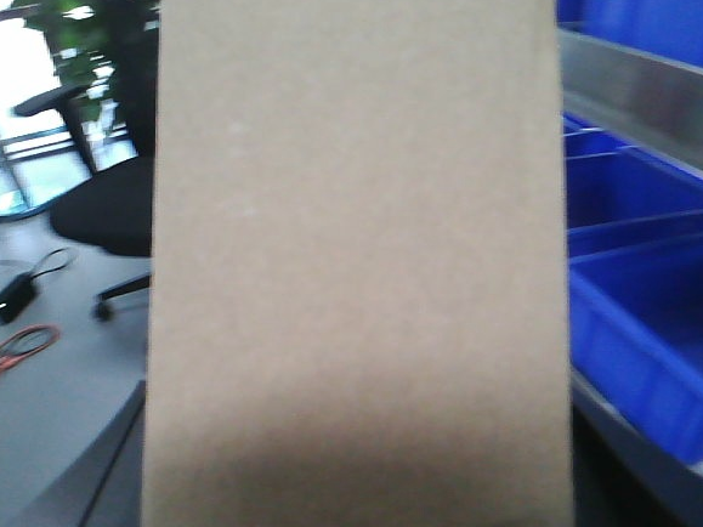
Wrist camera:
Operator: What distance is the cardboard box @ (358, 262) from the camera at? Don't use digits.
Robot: three inches
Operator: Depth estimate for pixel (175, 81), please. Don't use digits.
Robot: three inches
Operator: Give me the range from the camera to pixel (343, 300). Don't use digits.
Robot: three inches
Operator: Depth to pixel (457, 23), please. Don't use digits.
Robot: three inches
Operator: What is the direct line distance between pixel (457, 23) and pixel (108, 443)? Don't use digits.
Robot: three inches
